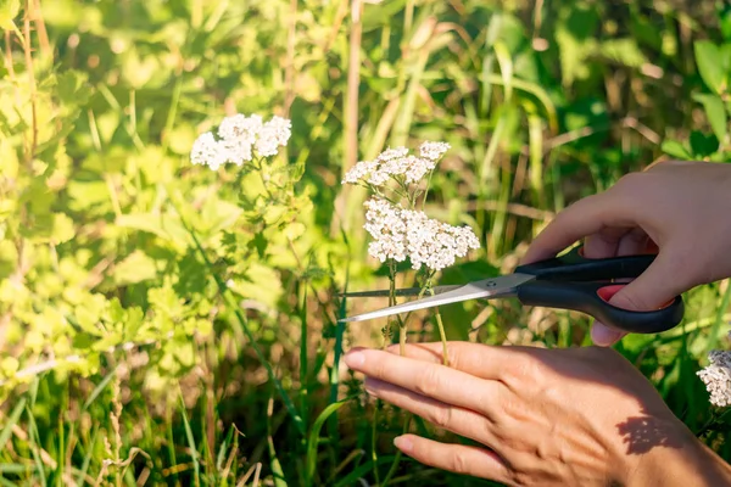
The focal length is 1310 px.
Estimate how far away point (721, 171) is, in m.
0.74
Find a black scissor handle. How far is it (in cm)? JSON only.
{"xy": [600, 304], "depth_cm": 71.1}
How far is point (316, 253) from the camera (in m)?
0.88
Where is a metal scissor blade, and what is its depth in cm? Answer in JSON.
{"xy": [452, 296], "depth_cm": 74.4}
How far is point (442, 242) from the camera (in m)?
0.68
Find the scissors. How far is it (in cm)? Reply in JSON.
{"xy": [552, 292], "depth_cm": 73.6}
